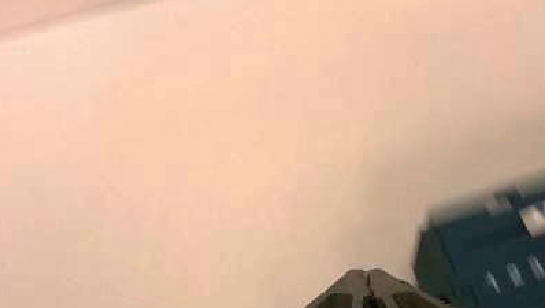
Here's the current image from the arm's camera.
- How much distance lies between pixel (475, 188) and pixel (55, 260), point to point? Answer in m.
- A string stretched from pixel (475, 188) to pixel (55, 260) would measure 0.347m.
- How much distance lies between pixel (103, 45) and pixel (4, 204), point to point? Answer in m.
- A string stretched from pixel (103, 45) to pixel (4, 204) would measure 0.179m.
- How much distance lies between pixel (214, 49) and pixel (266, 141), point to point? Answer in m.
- A string stretched from pixel (214, 49) to pixel (266, 141) would measure 0.118m.
